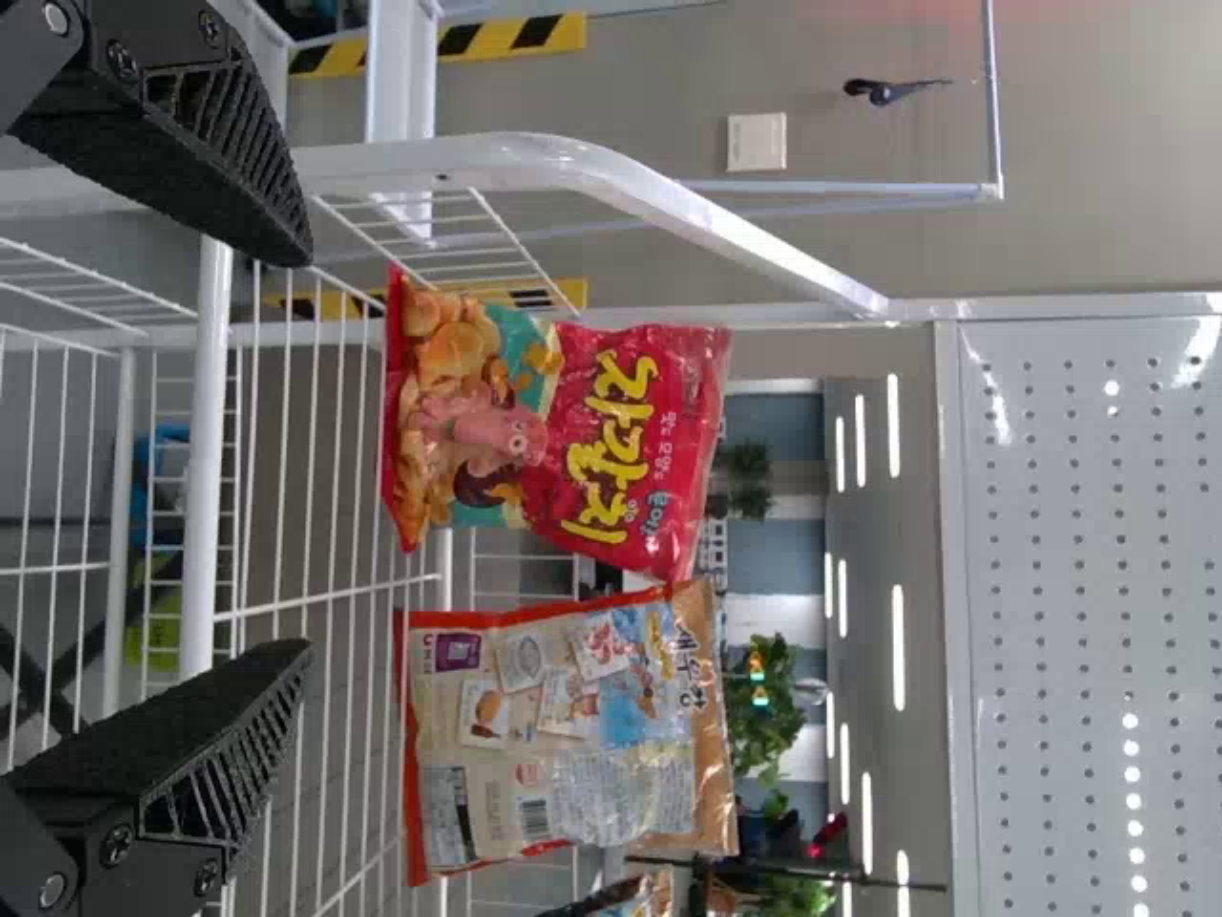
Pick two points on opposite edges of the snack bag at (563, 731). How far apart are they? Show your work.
Physical span ≈ 19.7 cm
Edge pixels: (409, 746), (723, 717)
Span in the image = √((723 − 409)² + (746 − 717)²) = 315 px
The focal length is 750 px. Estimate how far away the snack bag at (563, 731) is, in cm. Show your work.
Depth = focal length × physical span ÷ span in the image = 750 × 19.7 ÷ 315 = 46.9 cm
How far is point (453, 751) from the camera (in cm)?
45.6
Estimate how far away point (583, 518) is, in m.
0.46
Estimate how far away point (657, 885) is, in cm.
48.4
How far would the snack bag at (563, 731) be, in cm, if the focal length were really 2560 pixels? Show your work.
Depth = focal length × physical span ÷ span in the image = 2560 × 19.7 ÷ 315 = 160.1 cm
